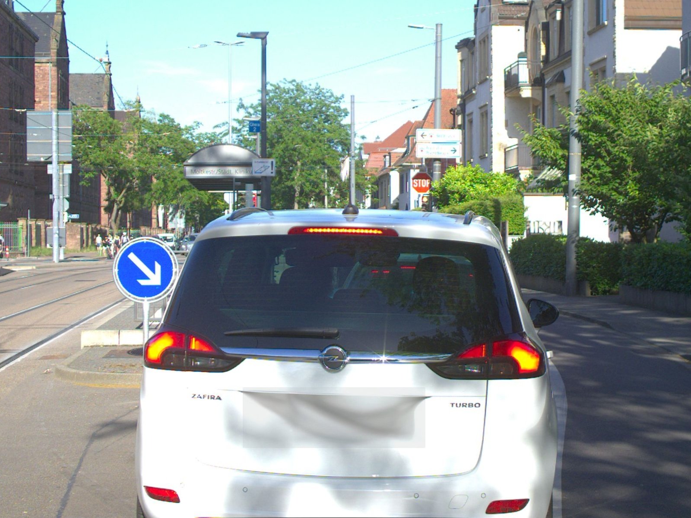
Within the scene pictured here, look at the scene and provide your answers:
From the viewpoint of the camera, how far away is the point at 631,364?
18.0 m

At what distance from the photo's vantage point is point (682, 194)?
3032 cm

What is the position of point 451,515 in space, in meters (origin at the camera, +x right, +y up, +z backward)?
(0.41, -0.99, -5.74)

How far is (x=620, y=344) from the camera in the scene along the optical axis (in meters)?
21.1

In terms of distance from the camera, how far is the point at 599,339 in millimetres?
21962

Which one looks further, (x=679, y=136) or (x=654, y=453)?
(x=679, y=136)

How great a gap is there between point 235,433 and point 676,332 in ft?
60.4

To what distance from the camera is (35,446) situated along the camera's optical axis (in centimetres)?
1058

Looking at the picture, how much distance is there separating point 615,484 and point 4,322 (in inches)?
681

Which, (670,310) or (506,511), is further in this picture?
(670,310)

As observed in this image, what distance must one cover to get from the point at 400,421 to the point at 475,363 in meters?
0.41

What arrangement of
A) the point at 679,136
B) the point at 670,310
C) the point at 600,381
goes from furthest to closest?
the point at 679,136 → the point at 670,310 → the point at 600,381

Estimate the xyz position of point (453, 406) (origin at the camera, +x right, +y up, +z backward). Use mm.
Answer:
(423, -574, -5799)

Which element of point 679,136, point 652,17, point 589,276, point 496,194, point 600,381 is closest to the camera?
point 600,381

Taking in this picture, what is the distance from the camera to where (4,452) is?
33.5ft

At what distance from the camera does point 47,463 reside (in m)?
9.79

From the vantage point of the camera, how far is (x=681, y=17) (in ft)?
163

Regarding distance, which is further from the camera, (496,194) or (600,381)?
(496,194)

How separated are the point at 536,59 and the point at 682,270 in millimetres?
37153

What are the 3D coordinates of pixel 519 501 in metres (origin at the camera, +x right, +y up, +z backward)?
(0.68, -0.93, -5.75)

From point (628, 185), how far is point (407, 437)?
95.8 ft

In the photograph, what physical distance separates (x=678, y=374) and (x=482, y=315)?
1154 cm

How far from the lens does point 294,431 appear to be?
19.6ft
